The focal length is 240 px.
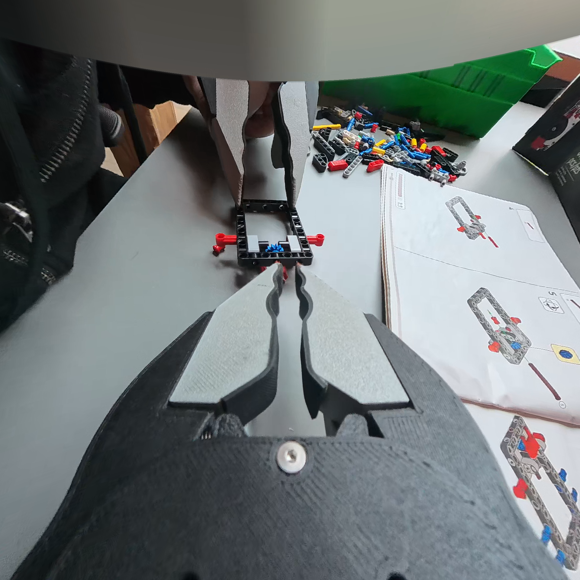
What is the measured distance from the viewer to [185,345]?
0.08 metres

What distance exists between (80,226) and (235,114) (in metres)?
0.15

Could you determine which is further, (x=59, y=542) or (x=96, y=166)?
(x=96, y=166)

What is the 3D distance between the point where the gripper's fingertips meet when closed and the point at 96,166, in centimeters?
16.6

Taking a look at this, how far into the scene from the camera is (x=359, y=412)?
0.06 m

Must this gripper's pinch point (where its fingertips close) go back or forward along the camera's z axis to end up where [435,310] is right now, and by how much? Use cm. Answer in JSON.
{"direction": "forward", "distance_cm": 4.9}

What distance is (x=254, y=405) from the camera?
7.0 cm

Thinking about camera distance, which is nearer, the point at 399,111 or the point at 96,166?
the point at 96,166

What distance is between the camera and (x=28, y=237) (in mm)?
136

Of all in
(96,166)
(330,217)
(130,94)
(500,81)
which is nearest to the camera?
(96,166)

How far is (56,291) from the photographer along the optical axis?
0.548 feet

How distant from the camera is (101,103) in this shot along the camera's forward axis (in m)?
0.29

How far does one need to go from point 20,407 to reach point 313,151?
34.1cm

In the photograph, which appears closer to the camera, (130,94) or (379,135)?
(130,94)

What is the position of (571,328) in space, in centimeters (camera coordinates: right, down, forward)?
(23.7, 3.2, 20.5)

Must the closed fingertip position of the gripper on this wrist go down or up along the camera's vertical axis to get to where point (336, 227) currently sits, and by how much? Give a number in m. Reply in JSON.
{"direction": "up", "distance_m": 0.047}

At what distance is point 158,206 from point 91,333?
0.12 m

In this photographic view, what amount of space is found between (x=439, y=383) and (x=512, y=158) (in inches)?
19.07

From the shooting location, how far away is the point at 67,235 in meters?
0.18

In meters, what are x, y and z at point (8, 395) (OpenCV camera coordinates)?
(-0.155, 0.058, 0.134)

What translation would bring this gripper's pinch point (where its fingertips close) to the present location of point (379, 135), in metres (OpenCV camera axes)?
(0.129, -0.206, 0.194)

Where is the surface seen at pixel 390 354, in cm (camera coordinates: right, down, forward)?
(3.2, 2.1, 7.9)

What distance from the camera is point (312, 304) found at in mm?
101

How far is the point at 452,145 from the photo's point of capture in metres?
0.36

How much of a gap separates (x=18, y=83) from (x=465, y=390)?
0.31 meters

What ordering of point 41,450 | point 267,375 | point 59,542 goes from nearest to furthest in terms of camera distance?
1. point 59,542
2. point 267,375
3. point 41,450

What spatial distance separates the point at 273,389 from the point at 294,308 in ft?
0.37
